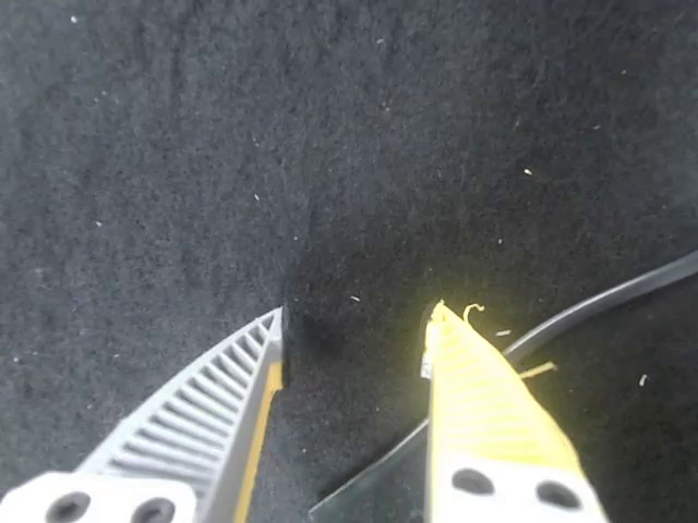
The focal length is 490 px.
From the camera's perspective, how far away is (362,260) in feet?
0.409

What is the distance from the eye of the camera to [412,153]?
121 millimetres

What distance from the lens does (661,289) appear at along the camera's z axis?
123 millimetres

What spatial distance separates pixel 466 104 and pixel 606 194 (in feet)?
0.134

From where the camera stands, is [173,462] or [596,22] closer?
[173,462]

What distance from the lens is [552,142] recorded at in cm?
12.0

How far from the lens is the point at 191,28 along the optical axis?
120mm

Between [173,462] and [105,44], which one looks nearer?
[173,462]

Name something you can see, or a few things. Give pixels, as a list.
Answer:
- black cable (594, 308)

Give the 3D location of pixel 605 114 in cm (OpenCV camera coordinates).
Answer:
(6.4, -3.3, 11.9)

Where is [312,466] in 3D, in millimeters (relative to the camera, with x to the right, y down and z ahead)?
(-6, 56, 132)

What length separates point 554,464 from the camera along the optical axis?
2.98 inches

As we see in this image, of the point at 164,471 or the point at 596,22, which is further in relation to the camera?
the point at 596,22

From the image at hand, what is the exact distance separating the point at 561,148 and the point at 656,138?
0.022 m

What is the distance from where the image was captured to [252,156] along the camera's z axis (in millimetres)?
123

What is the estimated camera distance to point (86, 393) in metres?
0.131

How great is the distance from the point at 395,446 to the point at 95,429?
0.079 metres

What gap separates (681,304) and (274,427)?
107mm
